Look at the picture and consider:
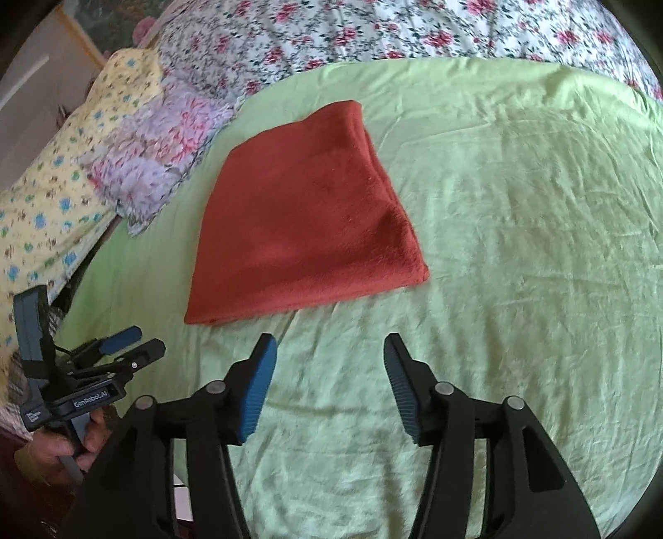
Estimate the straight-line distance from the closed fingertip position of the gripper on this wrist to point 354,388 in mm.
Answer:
69

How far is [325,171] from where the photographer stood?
24.0 centimetres

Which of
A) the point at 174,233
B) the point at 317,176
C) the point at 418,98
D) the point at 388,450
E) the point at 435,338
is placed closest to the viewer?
the point at 388,450

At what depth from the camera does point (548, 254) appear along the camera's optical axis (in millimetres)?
153

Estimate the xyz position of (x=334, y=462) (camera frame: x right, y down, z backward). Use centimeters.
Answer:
(0.4, 13.7, -15.0)

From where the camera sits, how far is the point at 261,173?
29.1cm

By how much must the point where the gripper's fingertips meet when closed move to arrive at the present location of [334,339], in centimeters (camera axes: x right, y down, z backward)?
(0.3, 1.6, -7.1)

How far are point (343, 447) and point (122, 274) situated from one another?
0.543 metres

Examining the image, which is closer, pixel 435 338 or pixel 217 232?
pixel 435 338

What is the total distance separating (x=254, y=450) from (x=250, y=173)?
30.8 cm

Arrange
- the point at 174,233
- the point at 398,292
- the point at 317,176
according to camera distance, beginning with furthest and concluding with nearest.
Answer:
1. the point at 174,233
2. the point at 317,176
3. the point at 398,292

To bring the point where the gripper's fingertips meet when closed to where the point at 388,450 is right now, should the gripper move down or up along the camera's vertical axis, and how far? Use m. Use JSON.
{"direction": "down", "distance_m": 0.085}

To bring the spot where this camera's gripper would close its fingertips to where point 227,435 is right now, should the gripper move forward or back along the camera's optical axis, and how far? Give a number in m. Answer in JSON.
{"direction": "back", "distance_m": 0.069}

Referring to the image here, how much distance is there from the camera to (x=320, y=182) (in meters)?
0.237

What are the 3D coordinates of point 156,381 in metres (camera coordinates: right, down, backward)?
(-0.219, 0.136, -0.249)

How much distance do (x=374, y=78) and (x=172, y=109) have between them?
48.1 centimetres

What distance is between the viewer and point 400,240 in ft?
0.585

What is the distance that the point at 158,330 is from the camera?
0.957 feet

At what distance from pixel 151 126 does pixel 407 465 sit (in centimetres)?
74.4

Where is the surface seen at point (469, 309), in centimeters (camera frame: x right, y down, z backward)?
(10.6, 2.6, -17.1)

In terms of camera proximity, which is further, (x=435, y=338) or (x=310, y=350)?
(x=310, y=350)

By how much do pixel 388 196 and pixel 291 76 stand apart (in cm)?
45.1

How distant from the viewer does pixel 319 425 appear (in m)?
0.169

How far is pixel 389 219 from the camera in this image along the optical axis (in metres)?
0.188

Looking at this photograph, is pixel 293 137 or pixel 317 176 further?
pixel 293 137

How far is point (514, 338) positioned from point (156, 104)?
2.683ft

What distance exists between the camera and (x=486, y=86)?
26.1 centimetres
